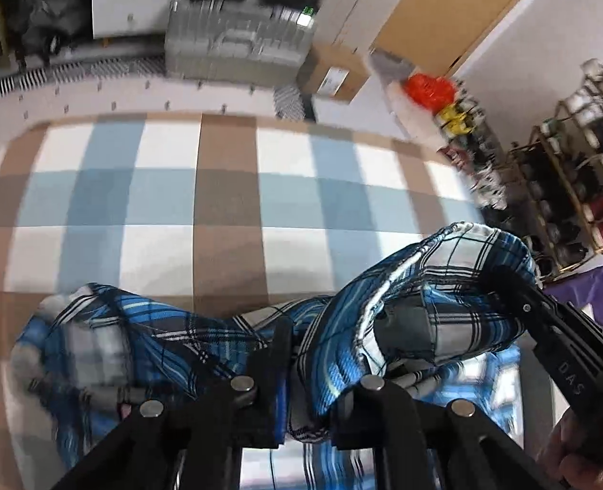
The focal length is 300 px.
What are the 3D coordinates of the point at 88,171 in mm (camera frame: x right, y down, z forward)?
(-182, -64, 198)

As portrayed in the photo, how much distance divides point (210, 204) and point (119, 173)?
88 mm

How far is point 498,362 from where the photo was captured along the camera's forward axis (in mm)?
215

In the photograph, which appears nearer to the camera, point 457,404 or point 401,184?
point 457,404

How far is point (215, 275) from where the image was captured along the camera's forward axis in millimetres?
205

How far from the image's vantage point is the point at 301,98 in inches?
38.76

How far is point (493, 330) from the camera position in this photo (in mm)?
160

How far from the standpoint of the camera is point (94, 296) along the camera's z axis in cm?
15.4

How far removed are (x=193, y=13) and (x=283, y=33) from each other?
0.290 m

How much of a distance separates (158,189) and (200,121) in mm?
89

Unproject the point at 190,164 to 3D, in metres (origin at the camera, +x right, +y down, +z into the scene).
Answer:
(-0.095, -0.070, 0.236)

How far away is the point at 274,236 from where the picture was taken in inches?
9.24

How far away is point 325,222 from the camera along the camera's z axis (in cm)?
25.9

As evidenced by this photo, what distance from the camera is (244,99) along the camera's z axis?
880mm

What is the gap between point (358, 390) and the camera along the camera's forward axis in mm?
79

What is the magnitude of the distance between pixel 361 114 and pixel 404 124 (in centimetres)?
22.3

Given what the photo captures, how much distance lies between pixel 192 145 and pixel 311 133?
0.419 ft

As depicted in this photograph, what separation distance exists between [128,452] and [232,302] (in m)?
0.151

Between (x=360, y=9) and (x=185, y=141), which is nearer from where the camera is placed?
(x=185, y=141)

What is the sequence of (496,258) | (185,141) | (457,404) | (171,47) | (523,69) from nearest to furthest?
1. (457,404)
2. (496,258)
3. (185,141)
4. (171,47)
5. (523,69)

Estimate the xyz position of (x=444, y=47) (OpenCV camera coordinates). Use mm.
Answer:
(916, -1295, 1432)

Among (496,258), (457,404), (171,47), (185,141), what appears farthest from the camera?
(171,47)

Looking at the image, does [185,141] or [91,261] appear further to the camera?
[185,141]
